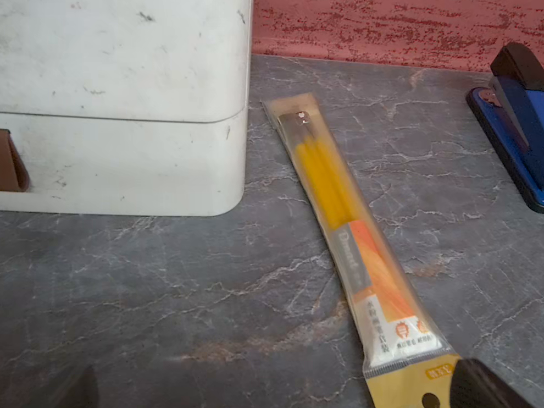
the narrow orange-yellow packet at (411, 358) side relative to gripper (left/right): right
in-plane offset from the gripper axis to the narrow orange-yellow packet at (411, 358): 69 mm to the right, 76 mm down
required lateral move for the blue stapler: right
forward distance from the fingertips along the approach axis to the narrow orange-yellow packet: 64 mm
